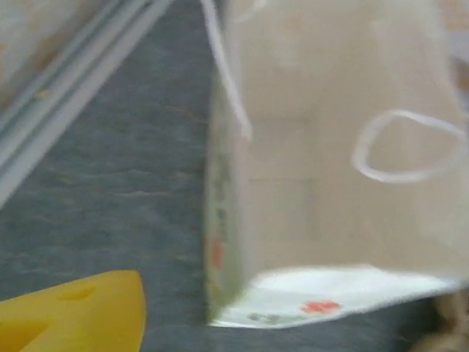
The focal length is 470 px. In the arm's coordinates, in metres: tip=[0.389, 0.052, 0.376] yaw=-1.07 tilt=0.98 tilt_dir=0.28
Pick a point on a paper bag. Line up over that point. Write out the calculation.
Paper bag: at (347, 207)
Where the gripper would land: (180, 351)
Offset right in the image ≈ 0.120 m
Offset up in the image ≈ 0.109 m
Image right, in the arm's axes = (cos(yaw), sin(yaw)) = (cos(-1.07), sin(-1.07)) = (0.480, -0.877)
Image up, in the arm's axes = (-sin(yaw), cos(yaw)) = (0.877, 0.480)
Move = offset right · image right + offset up · image up = 0.120 · (0.480, -0.877) + 0.109 · (0.877, 0.480) = (0.153, -0.053) m
Target = tip + move = (0.389, 0.052) + (0.153, -0.053) = (0.542, -0.001) m
Distance to move = √(0.153² + (-0.053)²) = 0.162 m
Lined up to begin with (within 0.02 m)? 0.162 ≥ 0.02, so no
